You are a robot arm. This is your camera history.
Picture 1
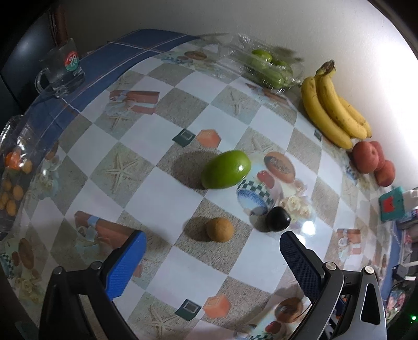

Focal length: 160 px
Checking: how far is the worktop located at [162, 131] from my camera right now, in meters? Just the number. 0.196
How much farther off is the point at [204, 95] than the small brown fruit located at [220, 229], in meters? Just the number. 0.078
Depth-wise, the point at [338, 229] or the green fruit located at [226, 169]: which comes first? green fruit located at [226, 169]
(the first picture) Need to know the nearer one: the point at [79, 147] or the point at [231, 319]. point at [231, 319]
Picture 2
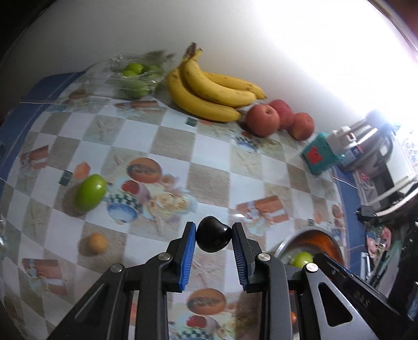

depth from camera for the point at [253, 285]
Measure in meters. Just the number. 0.065
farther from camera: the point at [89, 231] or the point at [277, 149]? point at [277, 149]
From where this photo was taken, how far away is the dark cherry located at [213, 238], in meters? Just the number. 0.122
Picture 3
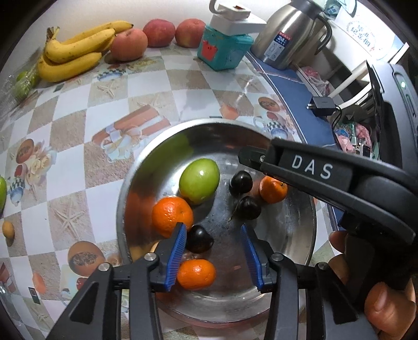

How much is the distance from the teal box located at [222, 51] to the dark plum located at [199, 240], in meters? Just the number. 0.304
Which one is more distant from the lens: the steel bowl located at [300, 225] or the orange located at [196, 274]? steel bowl
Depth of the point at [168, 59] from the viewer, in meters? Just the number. 0.235
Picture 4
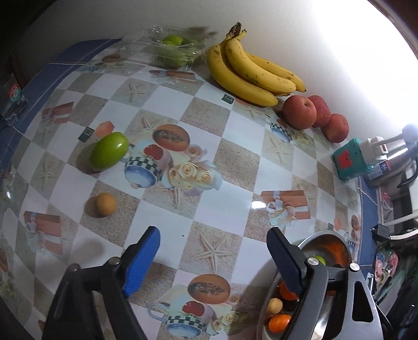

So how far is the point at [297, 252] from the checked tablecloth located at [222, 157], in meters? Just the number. 0.170
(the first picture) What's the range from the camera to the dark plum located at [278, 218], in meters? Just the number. 0.166
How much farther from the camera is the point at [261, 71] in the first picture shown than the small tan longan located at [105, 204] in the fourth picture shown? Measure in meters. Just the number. 0.101
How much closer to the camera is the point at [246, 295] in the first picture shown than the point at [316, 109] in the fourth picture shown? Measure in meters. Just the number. 0.133
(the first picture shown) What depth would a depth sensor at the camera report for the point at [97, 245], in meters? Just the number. 0.136
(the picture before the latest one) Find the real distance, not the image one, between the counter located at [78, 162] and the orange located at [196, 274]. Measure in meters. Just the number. 0.186
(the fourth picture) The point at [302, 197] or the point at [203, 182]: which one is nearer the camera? point at [203, 182]
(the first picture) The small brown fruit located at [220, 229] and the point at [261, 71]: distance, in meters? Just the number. 0.293
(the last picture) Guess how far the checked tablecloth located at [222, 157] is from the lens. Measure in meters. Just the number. 0.223
